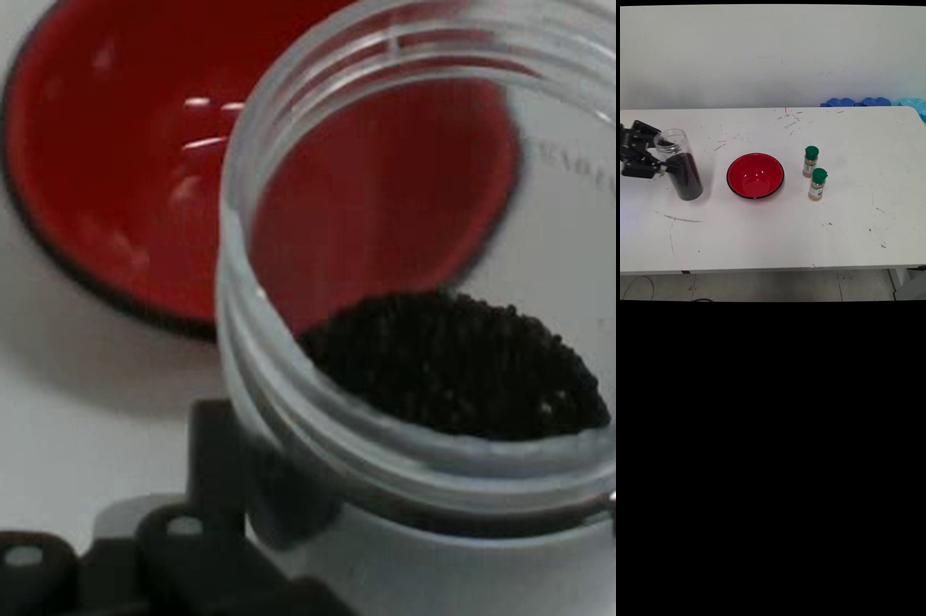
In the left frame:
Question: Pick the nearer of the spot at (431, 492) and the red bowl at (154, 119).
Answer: the spot at (431, 492)

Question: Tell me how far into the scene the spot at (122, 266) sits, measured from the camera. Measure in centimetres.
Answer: 41.1cm

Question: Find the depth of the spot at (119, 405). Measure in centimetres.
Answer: 40.6cm

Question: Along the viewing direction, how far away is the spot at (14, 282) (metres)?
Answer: 0.425m

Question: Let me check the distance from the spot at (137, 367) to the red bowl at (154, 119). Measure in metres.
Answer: 0.086m

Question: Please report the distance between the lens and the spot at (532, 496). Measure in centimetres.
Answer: 15.5cm

